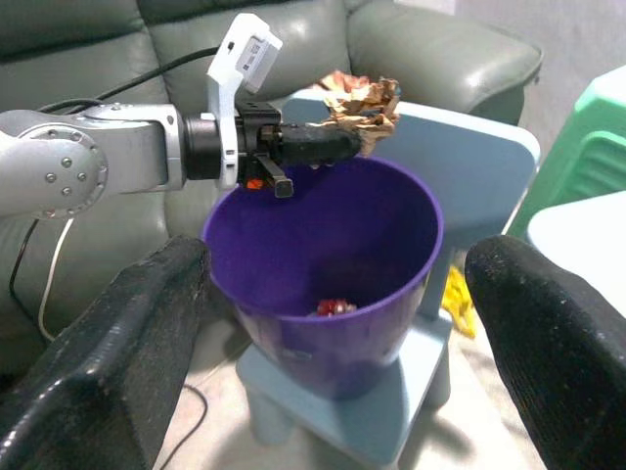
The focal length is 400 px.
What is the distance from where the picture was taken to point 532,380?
2.93 inches

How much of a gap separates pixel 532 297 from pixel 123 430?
72mm

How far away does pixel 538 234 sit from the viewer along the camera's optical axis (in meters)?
0.198

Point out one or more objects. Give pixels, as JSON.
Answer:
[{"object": "bin", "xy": [323, 245]}]

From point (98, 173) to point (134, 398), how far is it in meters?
0.203

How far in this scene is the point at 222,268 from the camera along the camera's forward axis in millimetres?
482

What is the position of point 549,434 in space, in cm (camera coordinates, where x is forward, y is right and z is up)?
(7.1, 4.2, -3.6)

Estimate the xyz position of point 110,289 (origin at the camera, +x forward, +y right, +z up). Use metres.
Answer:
(0.072, -0.037, -0.010)

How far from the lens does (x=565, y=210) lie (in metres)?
0.207

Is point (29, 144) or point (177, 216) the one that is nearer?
point (29, 144)

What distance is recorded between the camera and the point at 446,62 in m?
0.823

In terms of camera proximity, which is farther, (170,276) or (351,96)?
(351,96)

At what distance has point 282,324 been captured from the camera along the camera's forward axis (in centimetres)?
37.6

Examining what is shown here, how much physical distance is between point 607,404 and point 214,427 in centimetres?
94.0

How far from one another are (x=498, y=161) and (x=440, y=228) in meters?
0.135

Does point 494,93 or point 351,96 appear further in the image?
point 494,93

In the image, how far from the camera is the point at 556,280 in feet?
0.234

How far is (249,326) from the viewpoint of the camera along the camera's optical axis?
0.428 meters
